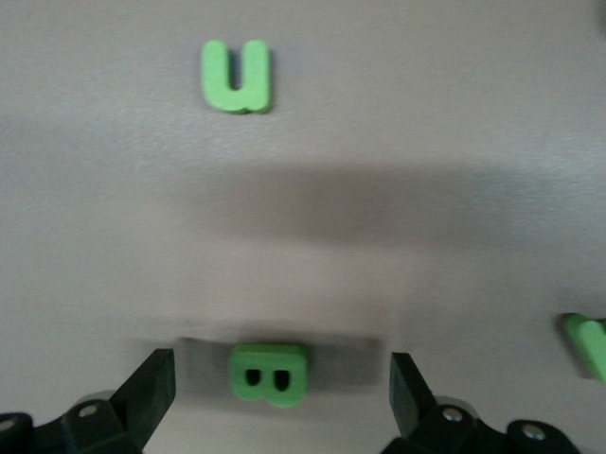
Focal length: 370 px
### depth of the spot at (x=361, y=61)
Around 13.4 cm.

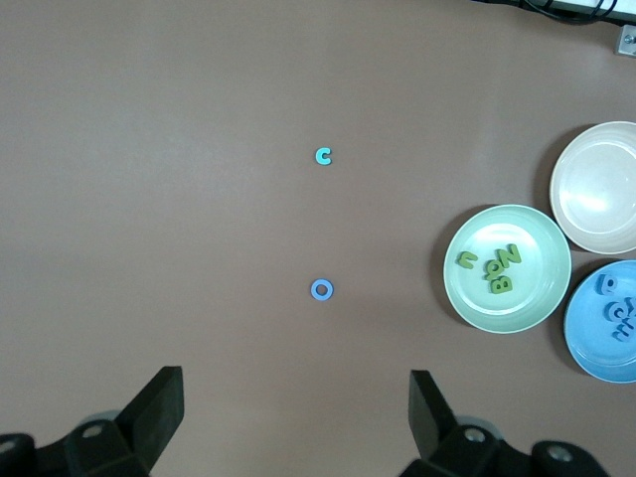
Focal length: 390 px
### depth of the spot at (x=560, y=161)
Around 56.7 cm.

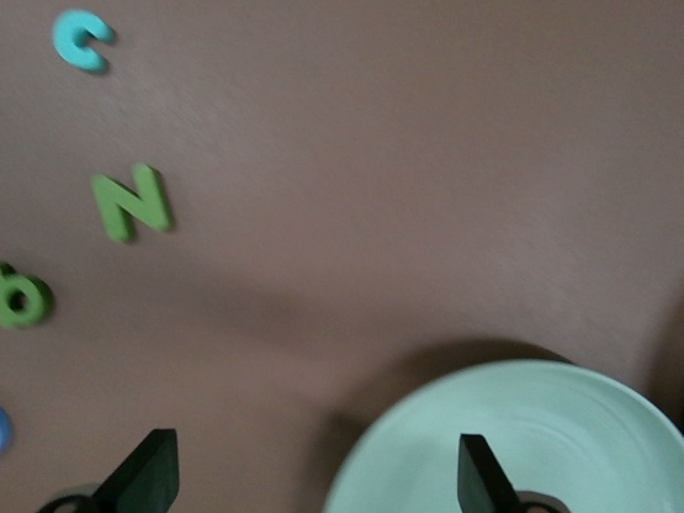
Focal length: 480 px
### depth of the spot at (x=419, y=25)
Around 23.5 cm.

